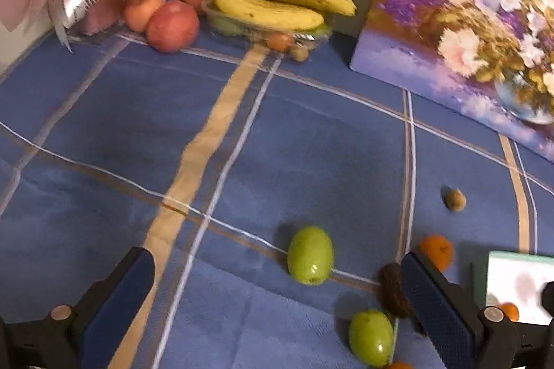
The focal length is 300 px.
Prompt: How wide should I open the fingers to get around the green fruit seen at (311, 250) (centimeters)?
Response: ~3.8 centimeters

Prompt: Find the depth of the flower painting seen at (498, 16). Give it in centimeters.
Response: ~28.5 centimeters

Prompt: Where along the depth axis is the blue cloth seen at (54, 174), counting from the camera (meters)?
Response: ~0.255 meters

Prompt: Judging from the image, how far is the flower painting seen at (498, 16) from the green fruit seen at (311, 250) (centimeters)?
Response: ~39.9 centimeters

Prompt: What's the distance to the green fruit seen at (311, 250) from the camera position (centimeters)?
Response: ~23.0 centimeters

